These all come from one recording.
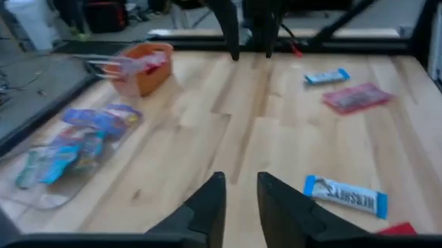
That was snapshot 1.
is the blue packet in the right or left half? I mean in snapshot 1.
right
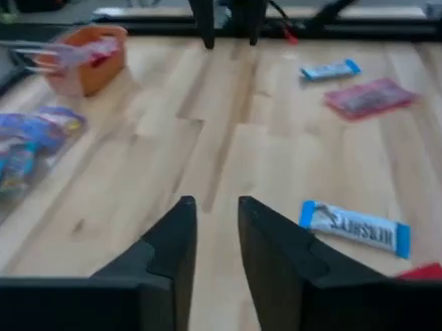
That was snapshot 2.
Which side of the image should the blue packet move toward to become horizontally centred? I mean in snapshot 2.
left
